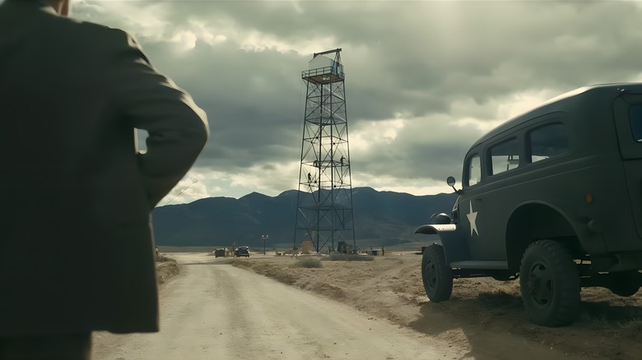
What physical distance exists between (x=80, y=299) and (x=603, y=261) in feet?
19.6

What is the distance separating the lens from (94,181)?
168 centimetres

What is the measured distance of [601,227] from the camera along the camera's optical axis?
18.6 feet

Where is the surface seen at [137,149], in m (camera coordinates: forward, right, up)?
(1.82, -0.66, 0.11)

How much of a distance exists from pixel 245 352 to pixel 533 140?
16.0 feet

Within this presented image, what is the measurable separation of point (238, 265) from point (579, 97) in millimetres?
32467

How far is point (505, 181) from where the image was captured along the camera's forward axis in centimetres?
764

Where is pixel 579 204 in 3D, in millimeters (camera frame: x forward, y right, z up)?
(5910, 2997, -282)

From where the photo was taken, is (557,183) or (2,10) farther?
(557,183)

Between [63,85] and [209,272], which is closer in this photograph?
[63,85]

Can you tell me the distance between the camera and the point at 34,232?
5.44ft

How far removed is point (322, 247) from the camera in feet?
213

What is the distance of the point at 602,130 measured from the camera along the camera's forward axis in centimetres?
592

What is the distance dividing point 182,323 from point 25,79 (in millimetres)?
7861

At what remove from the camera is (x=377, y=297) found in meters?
11.6

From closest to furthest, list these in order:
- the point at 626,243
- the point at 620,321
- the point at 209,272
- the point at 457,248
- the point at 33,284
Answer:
the point at 33,284, the point at 626,243, the point at 620,321, the point at 457,248, the point at 209,272

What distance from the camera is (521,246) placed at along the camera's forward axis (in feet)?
24.6

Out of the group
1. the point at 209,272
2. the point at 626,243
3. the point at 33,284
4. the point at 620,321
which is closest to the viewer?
the point at 33,284

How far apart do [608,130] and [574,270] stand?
5.61 ft

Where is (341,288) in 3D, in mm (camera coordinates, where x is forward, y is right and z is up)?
(14203, 586, -3044)

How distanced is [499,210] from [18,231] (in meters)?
7.14

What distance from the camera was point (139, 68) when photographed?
1.79 m

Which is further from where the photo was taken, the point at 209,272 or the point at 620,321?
the point at 209,272
